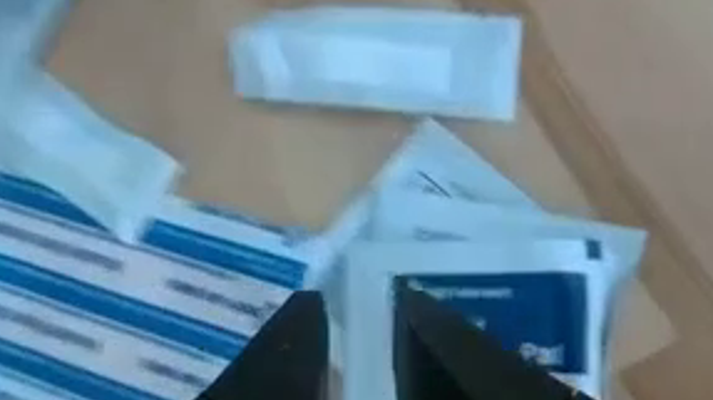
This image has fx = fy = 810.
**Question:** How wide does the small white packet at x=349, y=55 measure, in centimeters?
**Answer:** about 2.2 centimeters

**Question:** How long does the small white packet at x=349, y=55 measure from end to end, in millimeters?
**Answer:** about 63 millimeters

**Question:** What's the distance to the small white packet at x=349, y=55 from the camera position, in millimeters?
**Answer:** about 174 millimeters

